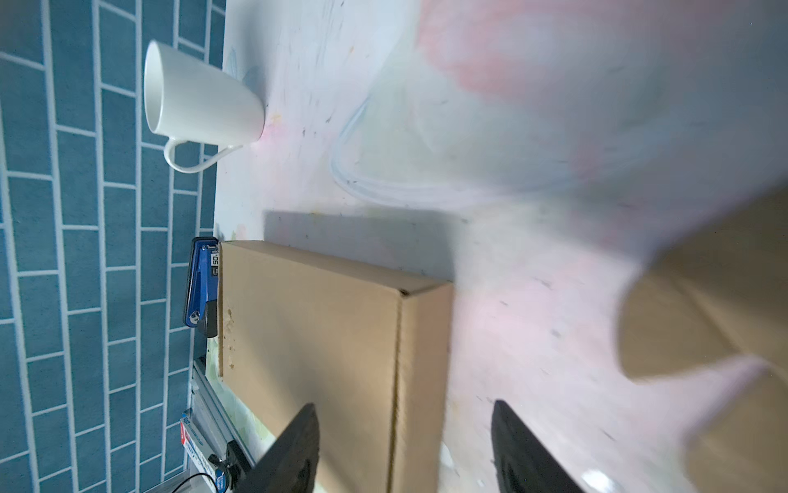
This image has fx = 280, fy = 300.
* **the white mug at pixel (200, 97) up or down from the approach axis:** up
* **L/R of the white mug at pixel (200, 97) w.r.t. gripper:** left
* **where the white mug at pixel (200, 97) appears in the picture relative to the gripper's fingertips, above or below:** above
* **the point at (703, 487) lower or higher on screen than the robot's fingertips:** lower
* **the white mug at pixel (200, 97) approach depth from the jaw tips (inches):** 10.5
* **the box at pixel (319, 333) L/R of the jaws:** left
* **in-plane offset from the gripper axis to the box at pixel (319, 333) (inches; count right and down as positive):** -2.3, 2.0
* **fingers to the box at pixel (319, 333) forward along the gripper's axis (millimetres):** 99
